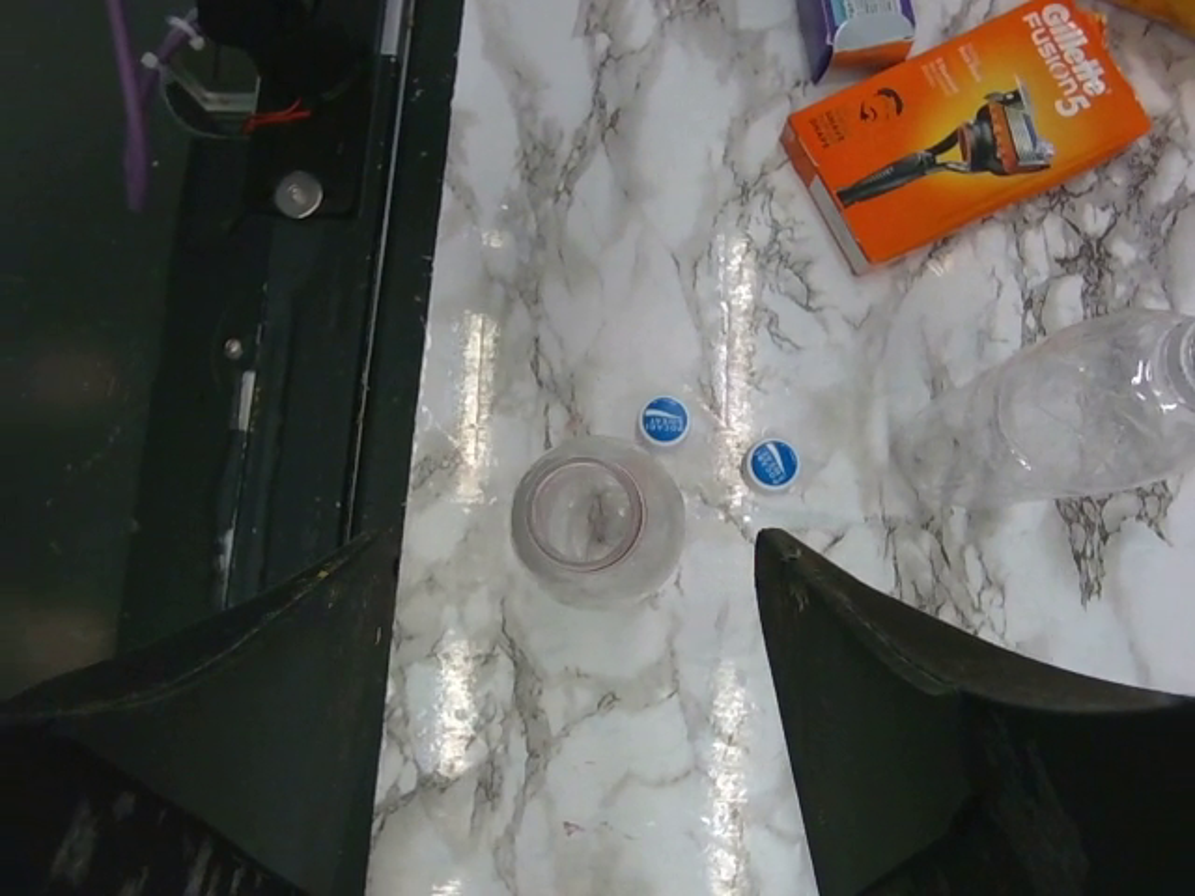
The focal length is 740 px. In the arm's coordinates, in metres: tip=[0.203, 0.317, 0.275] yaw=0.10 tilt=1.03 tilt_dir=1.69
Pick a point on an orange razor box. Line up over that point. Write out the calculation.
Orange razor box: at (968, 129)
Spot straight below the gripper: (585, 553)
Gap right in the image ~ 0.207 m
Gap up in the image ~ 0.236 m
Image right, in the arm's axes = (cos(yaw), sin(yaw)) = (cos(0.10), sin(0.10)) = (0.995, 0.100)
Image up, in the arm's axes = (-sin(yaw), cos(yaw)) = (-0.100, 0.995)
Move = gap right * image right + gap up * image up = 0.207 * (0.995, 0.100) + 0.236 * (-0.100, 0.995) = (0.182, 0.256) m
Goal = tip + move = (0.203, 0.317) + (0.182, 0.256) = (0.385, 0.573) m
Length of the move = sqrt(0.182**2 + 0.256**2) = 0.314 m
Lined up to begin with (within 0.02 m)? 0.314 >= 0.02, so no
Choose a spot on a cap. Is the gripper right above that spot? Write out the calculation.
Cap: at (770, 465)
Spot straight below the gripper: (585, 553)
Gap right in the image ~ 0.088 m
Gap up in the image ~ 0.049 m
Image right, in the arm's axes = (cos(yaw), sin(yaw)) = (cos(0.10), sin(0.10)) = (0.995, 0.100)
Image up, in the arm's axes = (-sin(yaw), cos(yaw)) = (-0.100, 0.995)
Move = gap right * image right + gap up * image up = 0.088 * (0.995, 0.100) + 0.049 * (-0.100, 0.995) = (0.083, 0.058) m
Goal = tip + move = (0.203, 0.317) + (0.083, 0.058) = (0.286, 0.375) m
Length of the move = sqrt(0.083**2 + 0.058**2) = 0.101 m
Lined up (within 0.02 m)? 0.101 >= 0.02, so no
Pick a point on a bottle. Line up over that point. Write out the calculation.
Bottle: at (1089, 411)
Spot straight below the gripper: (585, 553)
Gap right in the image ~ 0.169 m
Gap up in the image ~ 0.046 m
Image right, in the arm's axes = (cos(yaw), sin(yaw)) = (cos(0.10), sin(0.10)) = (0.995, 0.100)
Image up, in the arm's axes = (-sin(yaw), cos(yaw)) = (-0.100, 0.995)
Move = gap right * image right + gap up * image up = 0.169 * (0.995, 0.100) + 0.046 * (-0.100, 0.995) = (0.164, 0.063) m
Goal = tip + move = (0.203, 0.317) + (0.164, 0.063) = (0.367, 0.380) m
Length of the move = sqrt(0.164**2 + 0.063**2) = 0.176 m
Lined up to begin with (within 0.02 m)? 0.176 >= 0.02, so no
